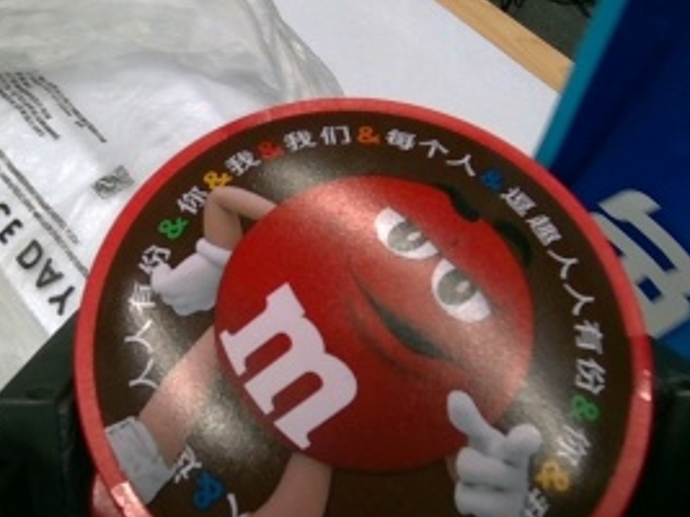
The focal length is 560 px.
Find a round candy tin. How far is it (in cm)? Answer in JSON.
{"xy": [360, 350], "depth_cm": 7.0}
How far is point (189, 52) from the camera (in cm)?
34.9
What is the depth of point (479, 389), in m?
0.069
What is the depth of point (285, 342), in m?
0.071
